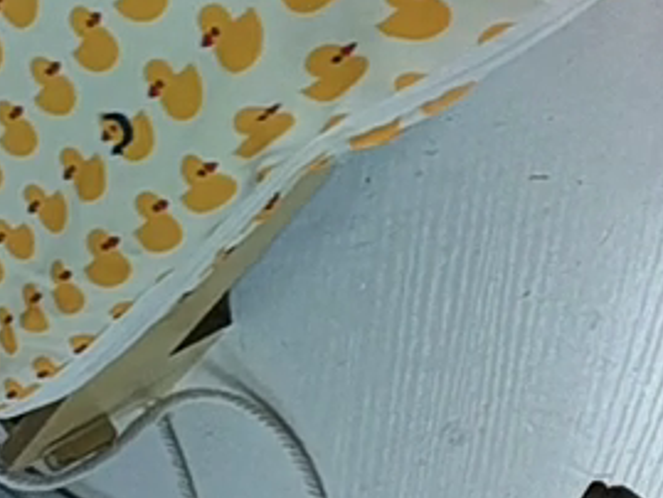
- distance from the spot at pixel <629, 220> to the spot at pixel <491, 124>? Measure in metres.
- Roughly 0.061 metres.
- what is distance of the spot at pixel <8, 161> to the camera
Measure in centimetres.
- Roughly 23.5 centimetres.
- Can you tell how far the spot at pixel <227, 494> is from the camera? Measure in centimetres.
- Roughly 41.5 centimetres.
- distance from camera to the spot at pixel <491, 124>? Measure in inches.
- Roughly 11.8 inches.
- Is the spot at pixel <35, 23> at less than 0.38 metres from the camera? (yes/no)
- Yes.
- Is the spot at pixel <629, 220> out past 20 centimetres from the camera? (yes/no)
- Yes.
